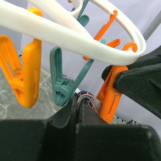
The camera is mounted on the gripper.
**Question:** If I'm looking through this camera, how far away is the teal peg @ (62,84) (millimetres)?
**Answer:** 125 mm

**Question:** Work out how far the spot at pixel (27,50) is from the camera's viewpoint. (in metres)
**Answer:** 0.087 m

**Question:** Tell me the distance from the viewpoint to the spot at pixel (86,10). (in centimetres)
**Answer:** 50.1 cm

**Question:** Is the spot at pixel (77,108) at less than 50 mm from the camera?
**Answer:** No

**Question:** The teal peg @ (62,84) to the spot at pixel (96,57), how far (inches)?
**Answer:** 2.0 in

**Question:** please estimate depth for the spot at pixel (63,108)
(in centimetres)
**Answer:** 10.1 cm

